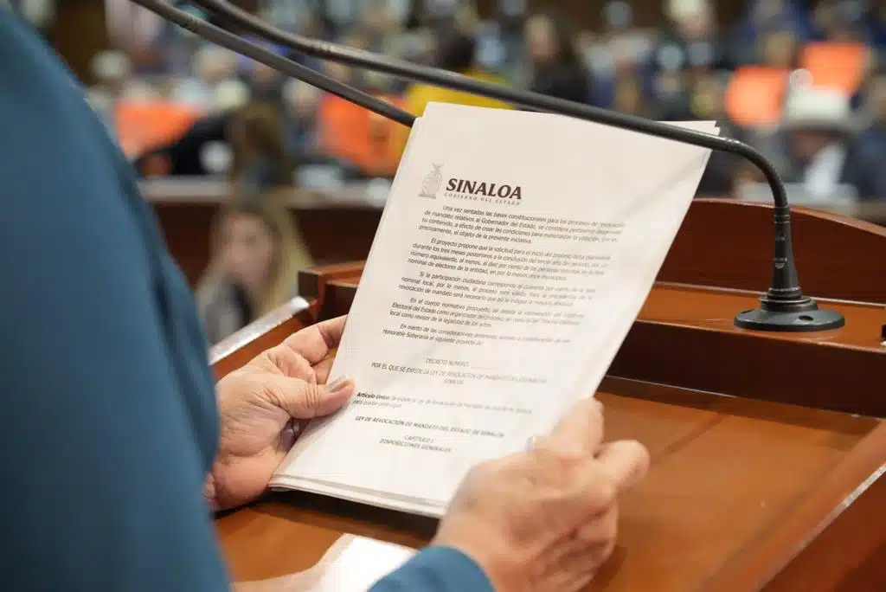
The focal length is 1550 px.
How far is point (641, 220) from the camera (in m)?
1.408
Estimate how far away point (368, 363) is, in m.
1.498
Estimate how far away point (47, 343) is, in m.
1.046
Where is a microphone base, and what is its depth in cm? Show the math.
Location: (789, 318)
Edge pixels: (735, 317), (845, 319)
Span in pixels = sqrt((845 - 735)**2 + (319 - 317)**2) = 110 px
True span ~ 11.0 cm
Depth = focal length * true span / span in pixels = 1550 * 11.0 / 110 = 155.0 cm
